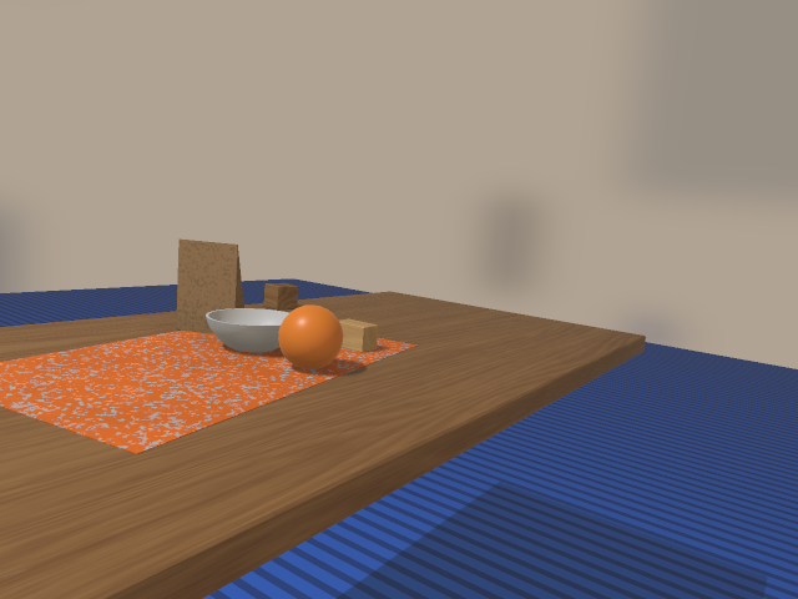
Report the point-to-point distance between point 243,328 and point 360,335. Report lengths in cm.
14.2

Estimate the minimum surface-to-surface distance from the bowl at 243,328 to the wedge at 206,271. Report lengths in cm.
0.6

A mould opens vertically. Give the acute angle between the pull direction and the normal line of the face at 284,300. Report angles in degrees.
90

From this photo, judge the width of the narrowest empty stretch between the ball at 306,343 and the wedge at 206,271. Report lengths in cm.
13.1

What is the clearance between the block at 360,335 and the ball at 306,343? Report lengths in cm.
6.9

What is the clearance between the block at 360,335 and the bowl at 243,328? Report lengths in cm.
4.4

